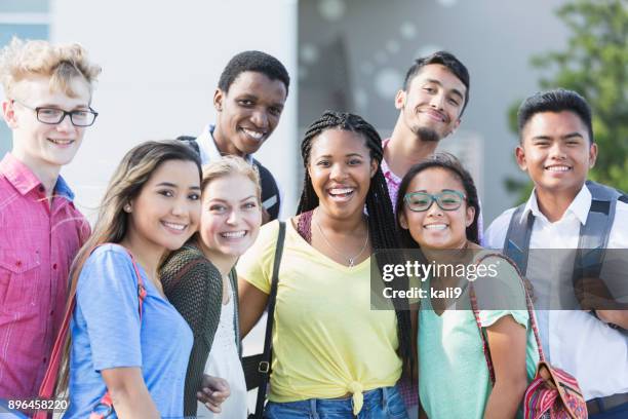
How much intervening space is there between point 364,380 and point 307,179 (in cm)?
94

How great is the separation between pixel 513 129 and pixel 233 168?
9.48 meters

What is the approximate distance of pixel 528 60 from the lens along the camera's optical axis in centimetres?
1327

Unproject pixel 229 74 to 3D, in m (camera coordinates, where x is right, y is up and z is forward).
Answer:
(-0.45, 0.72, 4.48)

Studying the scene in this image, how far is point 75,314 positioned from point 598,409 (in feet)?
7.13

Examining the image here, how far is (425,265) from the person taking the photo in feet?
11.8

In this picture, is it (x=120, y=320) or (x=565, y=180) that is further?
(x=565, y=180)

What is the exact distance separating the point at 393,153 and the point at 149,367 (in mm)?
2198

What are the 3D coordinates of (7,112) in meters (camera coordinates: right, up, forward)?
(-1.15, 0.36, 3.16)

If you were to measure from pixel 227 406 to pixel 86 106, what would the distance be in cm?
127

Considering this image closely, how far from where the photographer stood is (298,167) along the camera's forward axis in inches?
506

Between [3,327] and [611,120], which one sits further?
[611,120]

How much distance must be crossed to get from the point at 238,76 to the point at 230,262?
4.54ft

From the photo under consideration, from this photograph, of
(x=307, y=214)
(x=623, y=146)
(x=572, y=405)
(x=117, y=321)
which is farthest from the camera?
(x=623, y=146)

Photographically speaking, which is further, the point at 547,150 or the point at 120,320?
the point at 547,150

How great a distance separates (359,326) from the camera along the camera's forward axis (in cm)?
336

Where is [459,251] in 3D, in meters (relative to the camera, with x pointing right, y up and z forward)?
(0.62, -0.18, 3.57)

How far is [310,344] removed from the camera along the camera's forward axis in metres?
3.36

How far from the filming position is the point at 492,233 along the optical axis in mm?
3977

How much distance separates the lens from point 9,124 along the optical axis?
3164 mm

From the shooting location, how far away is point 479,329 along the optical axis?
324 centimetres

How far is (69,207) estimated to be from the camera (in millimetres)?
3184

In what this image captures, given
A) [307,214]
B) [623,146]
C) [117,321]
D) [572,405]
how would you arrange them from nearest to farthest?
[117,321], [572,405], [307,214], [623,146]
